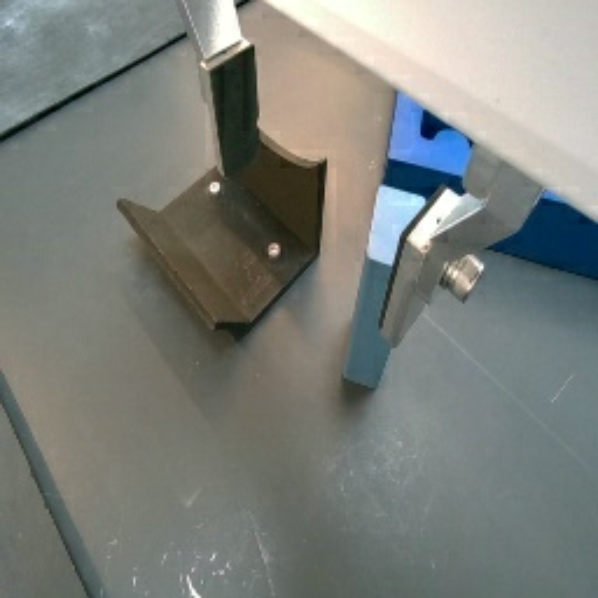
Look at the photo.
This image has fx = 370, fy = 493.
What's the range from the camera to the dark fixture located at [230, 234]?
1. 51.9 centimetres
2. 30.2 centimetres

2. 30.2 centimetres

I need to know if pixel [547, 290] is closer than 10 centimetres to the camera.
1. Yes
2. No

2. No

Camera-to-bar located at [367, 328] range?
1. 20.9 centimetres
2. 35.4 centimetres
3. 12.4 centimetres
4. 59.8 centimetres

1. 20.9 centimetres

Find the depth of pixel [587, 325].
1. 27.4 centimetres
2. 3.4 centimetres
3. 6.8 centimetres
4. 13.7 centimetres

1. 27.4 centimetres

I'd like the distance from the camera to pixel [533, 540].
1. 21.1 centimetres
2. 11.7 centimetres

1. 21.1 centimetres

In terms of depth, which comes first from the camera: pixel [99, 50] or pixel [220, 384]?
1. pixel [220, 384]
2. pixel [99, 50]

1. pixel [220, 384]

